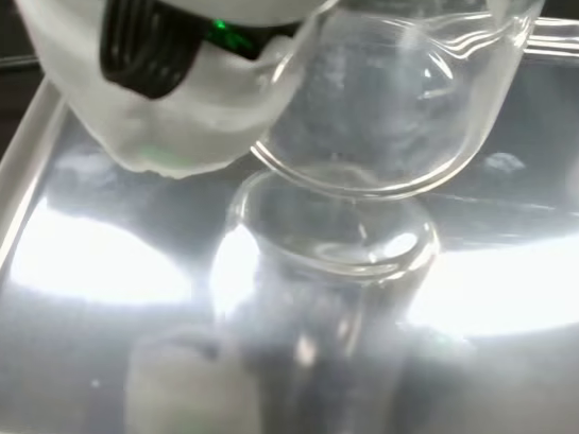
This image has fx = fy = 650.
**Taking depth into account, what's the distance between the spot at (82,300) and pixel (311,332) (inches)?**
3.0 in.

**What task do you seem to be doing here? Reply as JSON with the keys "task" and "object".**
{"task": "handling a clear container over a shiny surface", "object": "clear container"}

**please estimate depth for the spot at (82,300)
[inches]**
8.6 in.

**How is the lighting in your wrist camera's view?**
It is bright, with strong white glare reflecting off the shiny surface.

**Could you estimate how far pixel (292,345) is from the camera (inches)?**
8.4 in.

**Distance of pixel (86,209) from camera < 22 in? Return a boolean.**
True

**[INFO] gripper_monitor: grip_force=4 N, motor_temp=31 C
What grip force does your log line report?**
4 N

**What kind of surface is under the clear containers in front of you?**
They are above a shiny, silvery metal-looking surface.

